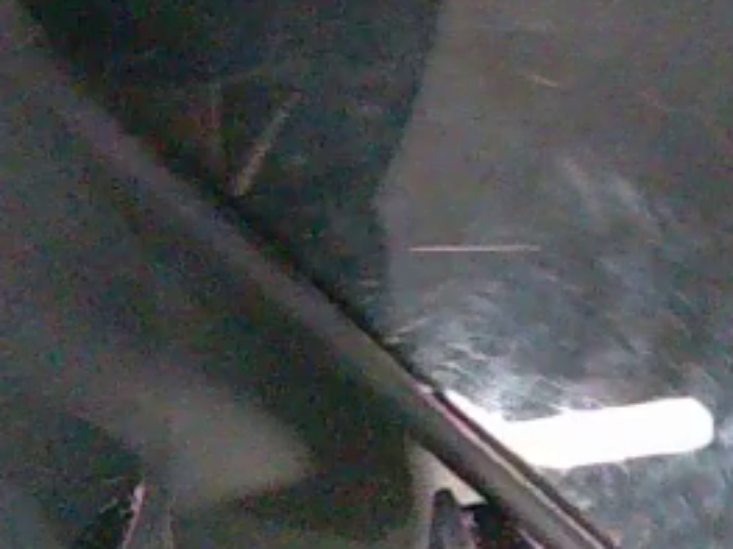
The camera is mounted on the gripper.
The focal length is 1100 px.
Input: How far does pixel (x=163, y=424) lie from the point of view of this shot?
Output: Around 9.5 cm.
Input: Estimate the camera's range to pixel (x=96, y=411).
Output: It's 9.3 cm away.
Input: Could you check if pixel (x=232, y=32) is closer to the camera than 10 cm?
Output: Yep
